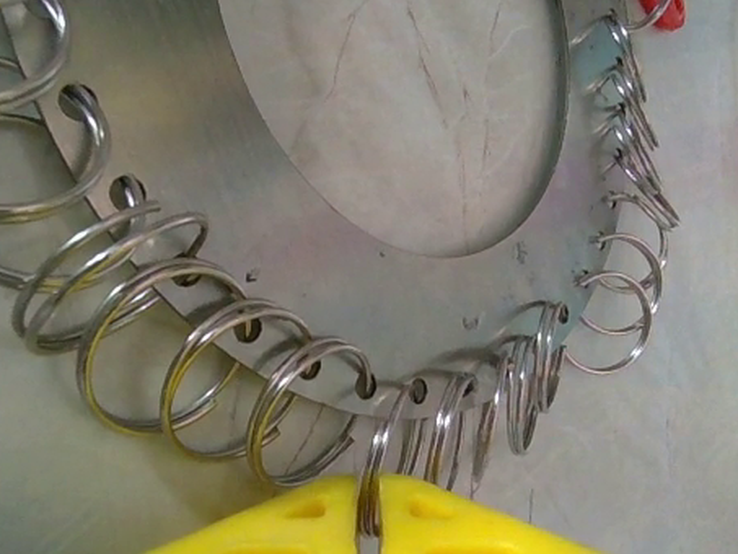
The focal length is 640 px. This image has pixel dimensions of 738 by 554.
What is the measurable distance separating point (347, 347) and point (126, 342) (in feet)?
0.10

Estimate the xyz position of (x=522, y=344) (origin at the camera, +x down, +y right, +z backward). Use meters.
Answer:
(0.013, 0.030, -0.127)

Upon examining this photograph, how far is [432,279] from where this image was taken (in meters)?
0.11

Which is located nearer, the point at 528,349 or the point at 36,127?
the point at 36,127

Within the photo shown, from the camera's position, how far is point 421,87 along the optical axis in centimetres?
11.5

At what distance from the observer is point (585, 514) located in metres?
0.14

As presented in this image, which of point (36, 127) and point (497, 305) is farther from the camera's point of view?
point (497, 305)

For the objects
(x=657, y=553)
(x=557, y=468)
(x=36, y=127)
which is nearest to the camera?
(x=36, y=127)

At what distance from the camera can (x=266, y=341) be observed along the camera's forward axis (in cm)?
8.9

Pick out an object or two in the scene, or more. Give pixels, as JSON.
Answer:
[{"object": "keyring", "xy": [163, 74]}]

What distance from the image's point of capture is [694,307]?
18.7 centimetres

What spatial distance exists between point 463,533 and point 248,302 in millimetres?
40

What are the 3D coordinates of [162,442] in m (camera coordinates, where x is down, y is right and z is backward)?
(0.021, -0.026, -0.081)

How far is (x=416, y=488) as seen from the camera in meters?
0.09

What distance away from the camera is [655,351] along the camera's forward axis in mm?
170

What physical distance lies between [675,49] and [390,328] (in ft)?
0.45

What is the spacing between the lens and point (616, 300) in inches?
6.20

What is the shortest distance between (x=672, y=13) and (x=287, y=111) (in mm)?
133
